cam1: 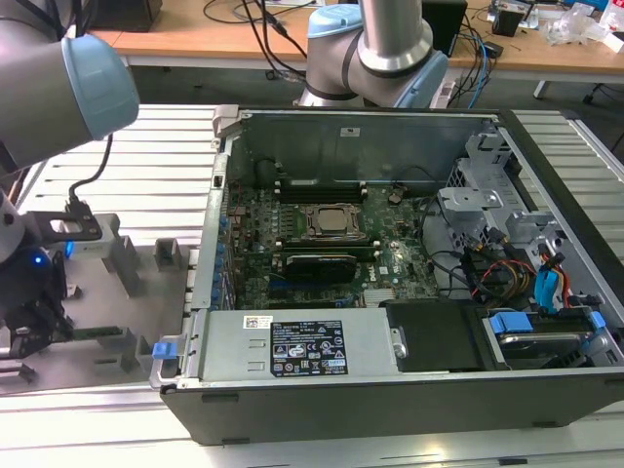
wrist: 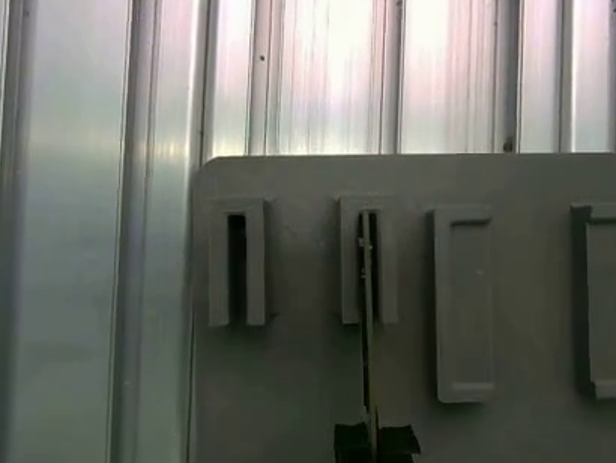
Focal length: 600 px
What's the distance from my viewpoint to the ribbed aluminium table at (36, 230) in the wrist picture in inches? Roughly 8 inches
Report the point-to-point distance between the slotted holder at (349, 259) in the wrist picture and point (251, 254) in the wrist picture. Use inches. Roughly 1 inch
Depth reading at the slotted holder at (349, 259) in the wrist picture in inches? Roughly 7 inches
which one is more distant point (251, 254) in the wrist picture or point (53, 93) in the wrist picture Point (53, 93) in the wrist picture
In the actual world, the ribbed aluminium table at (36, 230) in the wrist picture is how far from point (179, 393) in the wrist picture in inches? Roughly 3 inches
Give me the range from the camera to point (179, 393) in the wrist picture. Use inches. Roughly 8 inches
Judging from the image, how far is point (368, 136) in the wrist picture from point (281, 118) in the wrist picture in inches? Roughly 1 inch
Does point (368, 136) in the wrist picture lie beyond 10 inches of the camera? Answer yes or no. No
